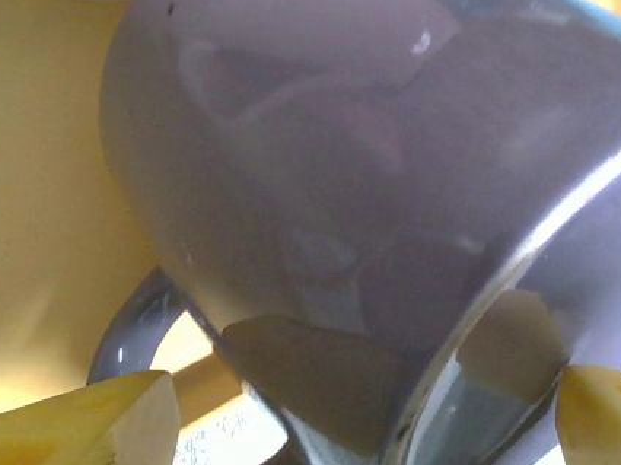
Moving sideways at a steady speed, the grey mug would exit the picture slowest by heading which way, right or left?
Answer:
left
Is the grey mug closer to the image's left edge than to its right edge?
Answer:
no
